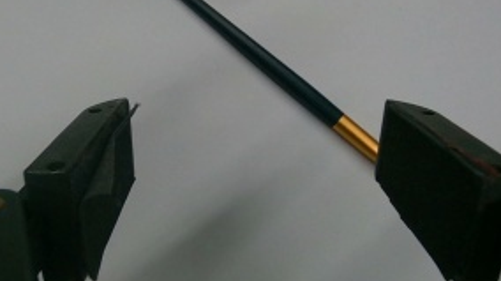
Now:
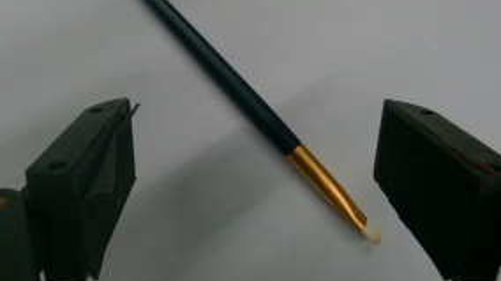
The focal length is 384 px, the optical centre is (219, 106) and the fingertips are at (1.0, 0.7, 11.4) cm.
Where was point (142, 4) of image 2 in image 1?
[201, 22]
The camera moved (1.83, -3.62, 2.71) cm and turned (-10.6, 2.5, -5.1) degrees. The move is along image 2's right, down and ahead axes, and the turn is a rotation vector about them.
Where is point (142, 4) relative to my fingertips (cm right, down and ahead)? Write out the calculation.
In image 1: (201, 22)
Lens distortion: small
Without the rotation = (201, 22) rotated by (10.6, -2.5, 5.1) degrees = (194, -59)
Parallax in y = -59 - 4 = -63 px
Pixels from centre = -59 - 106 = -165 px
Depth = (focal length * move down - pixels from centre * move ahead) / parallax = (384 * (-3.62) - (-165) * 2.71) / (-63) = (-1390.08 - (-447.15)) / (-63) = -942.93 / (-63) = 15.0 cm
Right of the camera = (x - centre x) * depth / focal length = (142 - 219) * 15.0 / 384 = -3.0 cm
Down from the camera = (y - centre y) * depth / focal length = (4 - 106) * 15.0 / 384 = -4.0 cm
Offset = (right, down, depth) - fingertips = (-3.0, -4.0, 15.0) - (1.0, 0.7, 11.4) = (-4.0, -4.7, 3.6) cm
Between the fingers? no
